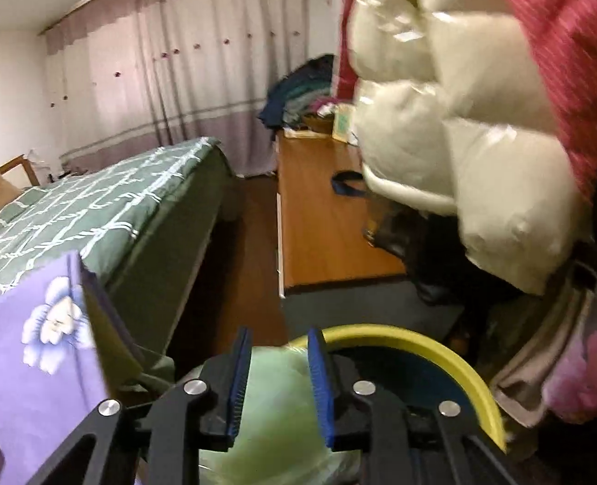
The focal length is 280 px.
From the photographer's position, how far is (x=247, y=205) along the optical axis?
232.1 centimetres

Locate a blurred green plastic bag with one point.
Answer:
(276,442)

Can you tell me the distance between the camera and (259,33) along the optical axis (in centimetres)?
214.7

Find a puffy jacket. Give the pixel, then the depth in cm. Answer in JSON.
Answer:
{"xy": [465, 148], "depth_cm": 18.3}

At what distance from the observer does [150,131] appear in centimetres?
250.9

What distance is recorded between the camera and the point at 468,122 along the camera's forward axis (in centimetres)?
17.4

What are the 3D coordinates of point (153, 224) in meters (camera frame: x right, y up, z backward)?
(-0.516, 0.073, -0.920)

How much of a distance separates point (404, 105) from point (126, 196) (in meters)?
1.189

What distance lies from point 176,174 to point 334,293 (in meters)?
1.111

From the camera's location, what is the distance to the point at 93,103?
2.213 m

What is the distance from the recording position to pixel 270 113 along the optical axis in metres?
2.063

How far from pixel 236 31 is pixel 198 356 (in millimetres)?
2731

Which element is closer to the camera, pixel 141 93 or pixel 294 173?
pixel 294 173

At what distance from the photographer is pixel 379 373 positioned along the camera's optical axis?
27.0 centimetres

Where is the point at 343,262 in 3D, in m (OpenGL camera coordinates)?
(0.093, -0.040, -0.570)

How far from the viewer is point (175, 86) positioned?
2322 mm

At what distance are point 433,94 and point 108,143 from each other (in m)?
3.299

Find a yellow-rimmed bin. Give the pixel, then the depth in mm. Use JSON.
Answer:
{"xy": [419, 337], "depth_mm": 246}

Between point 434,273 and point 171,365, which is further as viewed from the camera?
point 171,365

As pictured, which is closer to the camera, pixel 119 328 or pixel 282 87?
pixel 119 328

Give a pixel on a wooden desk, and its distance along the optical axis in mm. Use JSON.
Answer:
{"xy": [327, 221], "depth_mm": 721}
